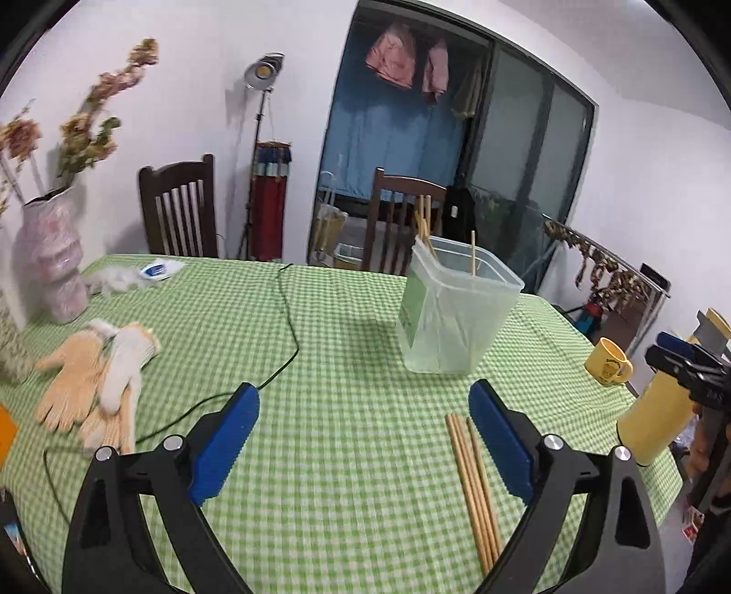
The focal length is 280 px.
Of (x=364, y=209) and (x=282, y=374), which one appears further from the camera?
(x=364, y=209)

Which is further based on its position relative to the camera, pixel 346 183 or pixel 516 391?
pixel 346 183

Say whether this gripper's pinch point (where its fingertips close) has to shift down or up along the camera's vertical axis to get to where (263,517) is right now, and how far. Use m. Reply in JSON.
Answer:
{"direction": "down", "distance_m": 0.166}

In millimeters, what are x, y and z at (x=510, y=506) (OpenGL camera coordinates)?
(179, -239, -237)

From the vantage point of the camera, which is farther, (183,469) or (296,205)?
(296,205)

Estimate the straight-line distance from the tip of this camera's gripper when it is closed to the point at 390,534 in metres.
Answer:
0.206

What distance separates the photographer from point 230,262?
23.84 inches

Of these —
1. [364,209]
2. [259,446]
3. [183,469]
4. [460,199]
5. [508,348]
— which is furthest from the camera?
[364,209]

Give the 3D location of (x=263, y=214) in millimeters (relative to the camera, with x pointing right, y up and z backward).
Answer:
(-573, 548, -1512)

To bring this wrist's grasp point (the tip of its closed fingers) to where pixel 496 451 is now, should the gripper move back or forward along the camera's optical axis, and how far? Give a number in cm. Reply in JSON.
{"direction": "back", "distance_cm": 5.0}

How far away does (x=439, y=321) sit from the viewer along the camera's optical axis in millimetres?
366

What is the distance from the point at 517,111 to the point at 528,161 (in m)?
0.445

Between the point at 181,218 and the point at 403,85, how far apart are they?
2353 millimetres

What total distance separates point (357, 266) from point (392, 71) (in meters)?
1.828

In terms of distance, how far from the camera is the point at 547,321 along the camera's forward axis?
66.6cm

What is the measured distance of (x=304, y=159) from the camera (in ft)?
5.249

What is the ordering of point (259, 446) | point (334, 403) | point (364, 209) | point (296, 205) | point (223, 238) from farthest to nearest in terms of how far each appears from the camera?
point (364, 209)
point (296, 205)
point (223, 238)
point (334, 403)
point (259, 446)

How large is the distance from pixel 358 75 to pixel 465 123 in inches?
47.78

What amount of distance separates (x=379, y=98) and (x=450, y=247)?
2.843m

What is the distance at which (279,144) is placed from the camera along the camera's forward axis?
52.91 inches

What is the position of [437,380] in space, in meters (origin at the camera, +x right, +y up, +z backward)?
(0.117, -0.112, -0.412)

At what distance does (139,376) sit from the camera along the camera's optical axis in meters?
0.268

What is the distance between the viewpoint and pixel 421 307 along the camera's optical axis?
37.1 centimetres

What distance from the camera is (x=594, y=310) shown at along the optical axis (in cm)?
188.0

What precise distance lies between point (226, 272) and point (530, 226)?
2548 millimetres

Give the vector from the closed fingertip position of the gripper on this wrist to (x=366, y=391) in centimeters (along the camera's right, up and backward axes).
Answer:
(0.7, -8.0, -24.1)

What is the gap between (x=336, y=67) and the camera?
4.224 feet
